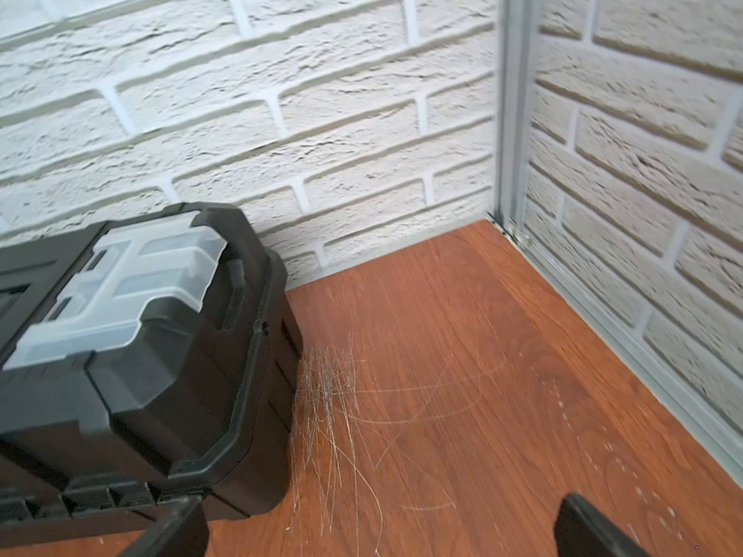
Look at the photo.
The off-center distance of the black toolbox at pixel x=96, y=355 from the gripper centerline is 158 mm to the left.
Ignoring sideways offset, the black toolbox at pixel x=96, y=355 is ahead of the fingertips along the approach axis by 100 mm.
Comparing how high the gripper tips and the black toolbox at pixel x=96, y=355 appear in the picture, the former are lower.
